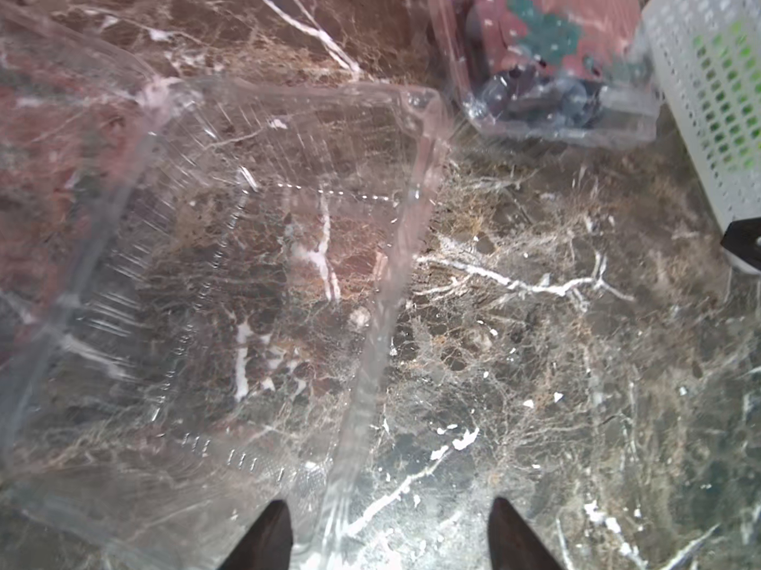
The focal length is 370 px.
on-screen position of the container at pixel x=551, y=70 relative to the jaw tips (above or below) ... above
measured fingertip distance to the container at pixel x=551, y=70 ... 23.2 centimeters
